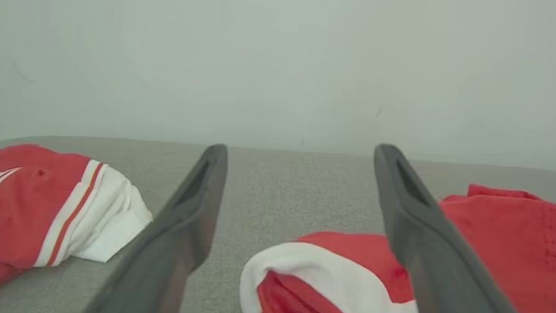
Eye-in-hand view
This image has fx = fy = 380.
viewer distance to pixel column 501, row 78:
57 cm
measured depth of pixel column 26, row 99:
59 cm
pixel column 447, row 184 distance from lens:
42 cm
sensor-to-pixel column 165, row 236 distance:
8 cm
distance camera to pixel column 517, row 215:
26 cm
